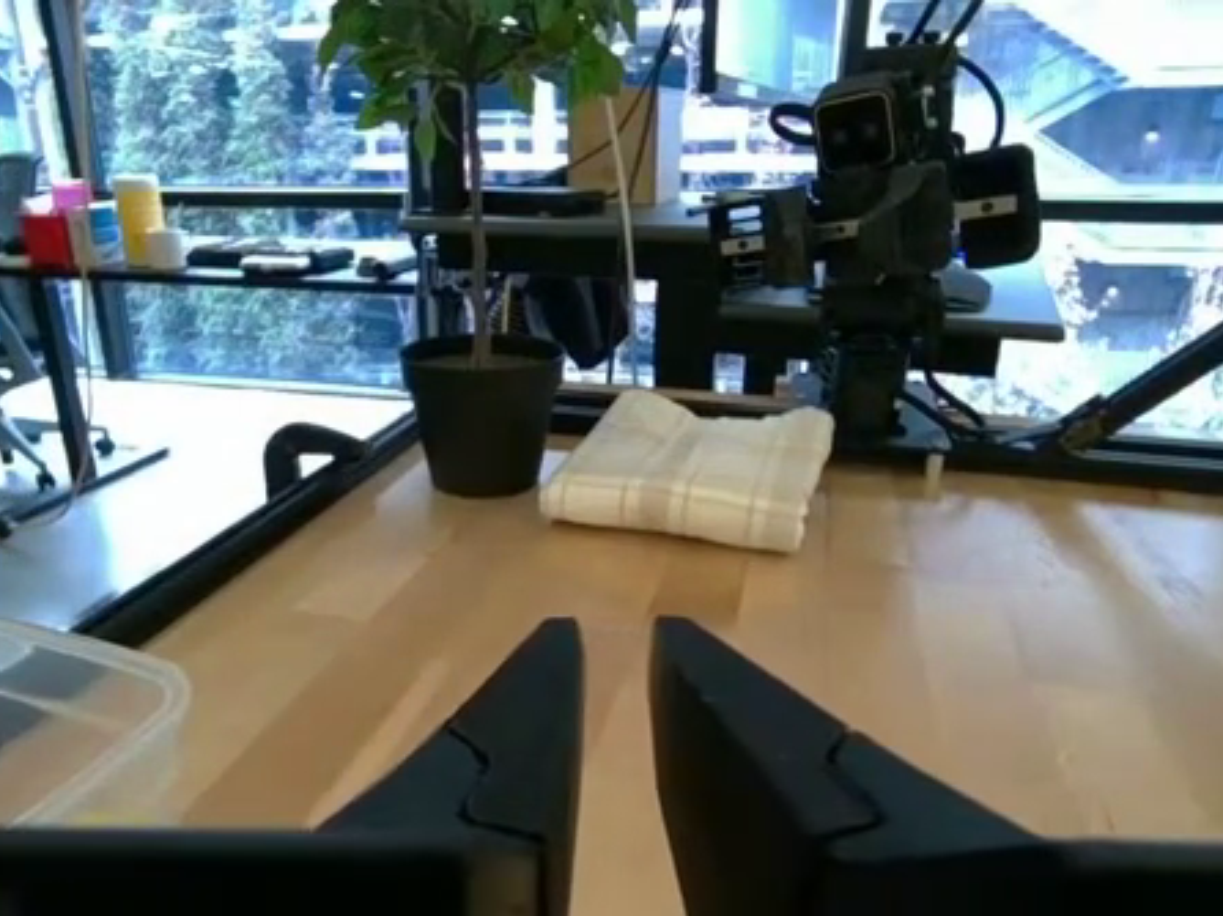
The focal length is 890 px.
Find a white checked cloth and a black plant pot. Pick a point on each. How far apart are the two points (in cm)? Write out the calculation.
White checked cloth: at (673, 470), depth ≈ 58.0 cm
Black plant pot: at (483, 407), depth ≈ 60.8 cm
Gap in the image plane ≈ 13.2 cm
Depth gap = 60.8 - 58.0 = 2.8 cm
Straight-line distance = sqrt(gap in the image plane^2 + depth gap^2) = sqrt(13.2^2 + 2.8^2) = 13.5 cm
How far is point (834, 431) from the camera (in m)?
0.71
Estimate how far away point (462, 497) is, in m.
0.64
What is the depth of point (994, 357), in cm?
87.6
